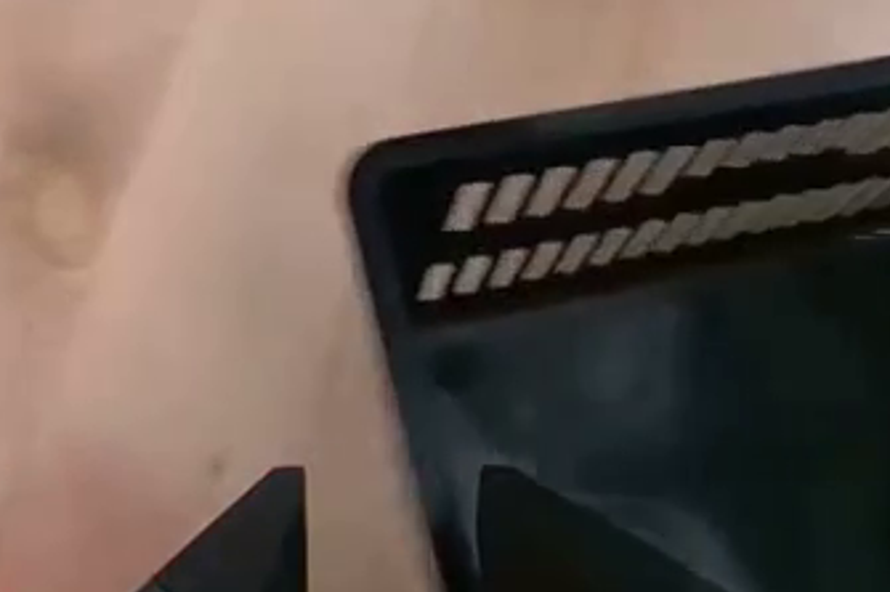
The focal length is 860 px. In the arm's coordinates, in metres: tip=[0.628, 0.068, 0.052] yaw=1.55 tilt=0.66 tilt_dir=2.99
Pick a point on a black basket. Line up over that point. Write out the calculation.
Black basket: at (777, 303)
Going straight down, the gripper lands at: (354, 555)
Gap right in the image ≈ 0.088 m
Gap up in the image ≈ 0.053 m
Image right, in the arm's axes = (cos(yaw), sin(yaw)) = (cos(1.55), sin(1.55)) = (0.021, 1.000)
Image up, in the arm's axes = (-sin(yaw), cos(yaw)) = (-1.000, 0.021)
Move = gap right × image right + gap up × image up = 0.088 × (0.021, 1.000) + 0.053 × (-1.000, 0.021) = (-0.051, 0.089) m
Goal = tip + move = (0.628, 0.068) + (-0.051, 0.089) = (0.577, 0.157) m
Distance to move = √((-0.051)² + 0.089²) = 0.103 m
Lined up before moving (within 0.02 m)? 0.103 ≥ 0.02, so no
